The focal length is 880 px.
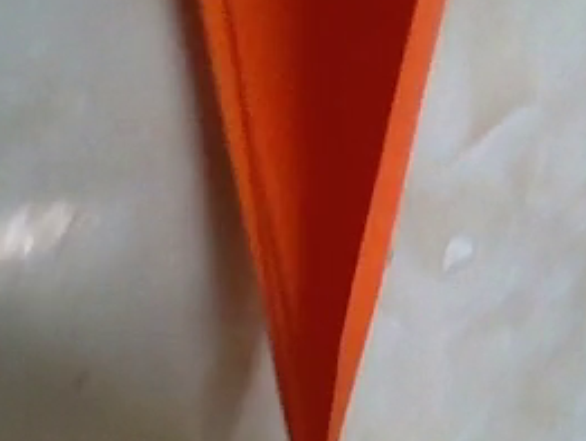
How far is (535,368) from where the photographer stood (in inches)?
5.05

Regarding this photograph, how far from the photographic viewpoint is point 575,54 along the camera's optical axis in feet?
0.360

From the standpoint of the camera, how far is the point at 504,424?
0.126 metres

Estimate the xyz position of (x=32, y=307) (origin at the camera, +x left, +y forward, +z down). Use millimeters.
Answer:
(18, 61, 6)

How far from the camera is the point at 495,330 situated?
0.115 meters

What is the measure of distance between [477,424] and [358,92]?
0.233 feet

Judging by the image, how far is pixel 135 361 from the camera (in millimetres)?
70

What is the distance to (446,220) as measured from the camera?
9.8 centimetres

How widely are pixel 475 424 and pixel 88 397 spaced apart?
0.220ft

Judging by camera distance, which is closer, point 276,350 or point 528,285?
point 276,350

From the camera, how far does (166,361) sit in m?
0.073

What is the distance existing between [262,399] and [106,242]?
2.7 centimetres

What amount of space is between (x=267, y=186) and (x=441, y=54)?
3.2 centimetres

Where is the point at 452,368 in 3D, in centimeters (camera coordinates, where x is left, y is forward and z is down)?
(-2.0, 11.0, 1.9)

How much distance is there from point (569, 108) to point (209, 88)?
6.1 centimetres

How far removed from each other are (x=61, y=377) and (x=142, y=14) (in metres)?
0.027

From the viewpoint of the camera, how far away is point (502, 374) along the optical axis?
0.121m

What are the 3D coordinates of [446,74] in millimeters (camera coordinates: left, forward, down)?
(-16, 90, -15)

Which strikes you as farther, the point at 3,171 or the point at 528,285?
the point at 528,285

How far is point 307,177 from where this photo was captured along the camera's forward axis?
65 mm

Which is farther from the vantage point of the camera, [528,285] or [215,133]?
[528,285]
